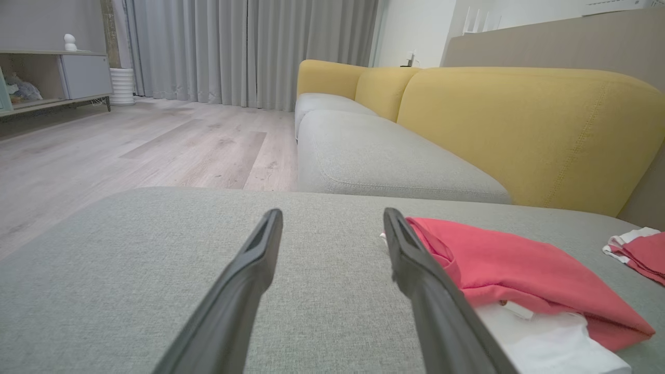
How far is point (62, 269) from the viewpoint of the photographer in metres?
0.222

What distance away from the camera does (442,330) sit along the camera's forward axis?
61 millimetres

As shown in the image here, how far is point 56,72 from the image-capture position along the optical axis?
172.0 cm

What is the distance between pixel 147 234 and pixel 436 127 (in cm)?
119.4

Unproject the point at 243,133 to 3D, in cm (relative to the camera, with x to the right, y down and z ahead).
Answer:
(-77.1, -56.3, 219.3)

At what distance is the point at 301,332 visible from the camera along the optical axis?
0.190 meters

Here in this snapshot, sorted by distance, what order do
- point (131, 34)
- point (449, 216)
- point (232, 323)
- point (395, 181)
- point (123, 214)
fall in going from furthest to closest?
point (131, 34)
point (395, 181)
point (449, 216)
point (123, 214)
point (232, 323)

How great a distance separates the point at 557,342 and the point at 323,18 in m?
3.845

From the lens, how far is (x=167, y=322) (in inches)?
7.29

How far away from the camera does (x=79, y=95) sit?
190.7 centimetres

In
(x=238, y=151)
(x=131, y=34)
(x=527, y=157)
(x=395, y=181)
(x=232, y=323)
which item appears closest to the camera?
(x=232, y=323)

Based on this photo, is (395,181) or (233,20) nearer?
(395,181)

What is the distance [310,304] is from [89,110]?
3.177 m

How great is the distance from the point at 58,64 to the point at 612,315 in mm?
2879

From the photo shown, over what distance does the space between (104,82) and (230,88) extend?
4.737ft

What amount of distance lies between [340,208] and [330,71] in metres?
2.631

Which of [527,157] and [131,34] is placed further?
[131,34]

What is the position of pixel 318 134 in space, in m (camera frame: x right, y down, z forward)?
(-0.054, -0.245, 0.974)

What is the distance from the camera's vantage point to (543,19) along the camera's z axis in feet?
4.118

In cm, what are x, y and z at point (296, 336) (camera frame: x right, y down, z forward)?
(-2.6, 10.3, 18.7)

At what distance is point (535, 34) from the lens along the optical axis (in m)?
1.035

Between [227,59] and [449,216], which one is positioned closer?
[449,216]

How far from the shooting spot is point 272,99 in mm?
3509
